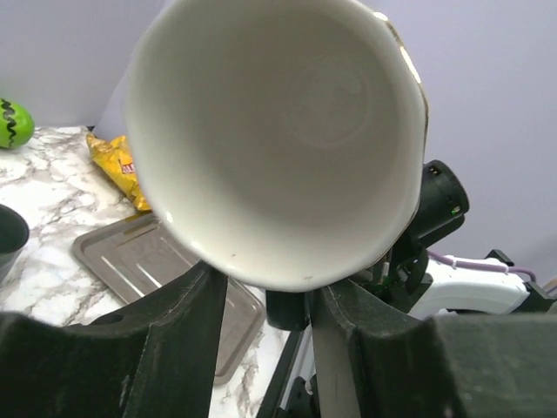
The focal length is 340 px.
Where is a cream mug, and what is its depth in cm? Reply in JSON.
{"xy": [305, 152], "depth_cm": 13.2}
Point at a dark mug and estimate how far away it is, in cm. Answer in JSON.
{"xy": [14, 230], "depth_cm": 42.9}
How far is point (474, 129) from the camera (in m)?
0.655
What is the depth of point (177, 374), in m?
0.074
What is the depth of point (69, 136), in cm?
77.0
